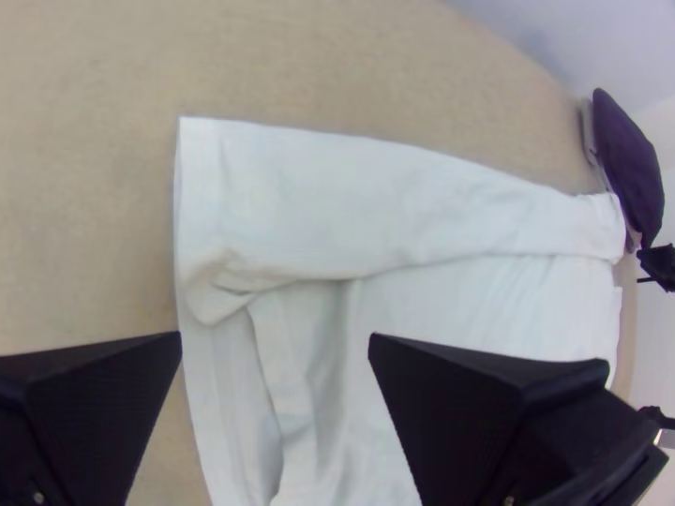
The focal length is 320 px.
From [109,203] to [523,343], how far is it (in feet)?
1.168

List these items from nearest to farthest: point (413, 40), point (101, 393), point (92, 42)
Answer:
point (101, 393)
point (92, 42)
point (413, 40)

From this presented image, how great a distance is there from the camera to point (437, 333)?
223 mm

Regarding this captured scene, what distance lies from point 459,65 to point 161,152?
0.319 m

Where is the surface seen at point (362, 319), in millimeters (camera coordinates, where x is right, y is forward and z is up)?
(16, 198, -41)

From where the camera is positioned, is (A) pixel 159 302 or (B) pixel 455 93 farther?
(B) pixel 455 93

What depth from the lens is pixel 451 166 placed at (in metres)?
0.246

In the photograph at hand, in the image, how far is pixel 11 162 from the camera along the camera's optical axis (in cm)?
11.8

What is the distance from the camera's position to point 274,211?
0.164 meters

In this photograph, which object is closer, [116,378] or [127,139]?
[116,378]

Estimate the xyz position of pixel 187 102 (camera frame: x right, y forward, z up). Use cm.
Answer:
(-9.1, 17.3, 9.7)

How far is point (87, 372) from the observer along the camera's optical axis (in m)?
0.046

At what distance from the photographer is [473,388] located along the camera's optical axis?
0.061 meters

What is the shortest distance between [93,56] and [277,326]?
0.748ft

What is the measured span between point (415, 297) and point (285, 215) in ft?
0.358

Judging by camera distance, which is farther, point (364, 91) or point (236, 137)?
point (364, 91)

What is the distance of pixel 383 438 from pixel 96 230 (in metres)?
0.227

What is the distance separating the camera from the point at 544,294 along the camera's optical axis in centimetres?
29.7

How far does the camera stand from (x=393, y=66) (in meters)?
0.252

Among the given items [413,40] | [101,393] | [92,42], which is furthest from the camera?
[413,40]

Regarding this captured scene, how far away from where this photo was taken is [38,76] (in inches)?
5.02

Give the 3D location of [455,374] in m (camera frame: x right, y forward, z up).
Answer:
(0.028, 0.068, -0.027)

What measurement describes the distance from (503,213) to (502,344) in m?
0.115
